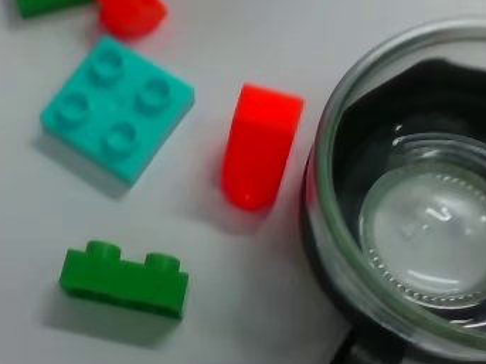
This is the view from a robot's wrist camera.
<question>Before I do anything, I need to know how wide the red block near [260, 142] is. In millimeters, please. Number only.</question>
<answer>16</answer>
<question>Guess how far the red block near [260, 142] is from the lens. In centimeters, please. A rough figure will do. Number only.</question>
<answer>21</answer>
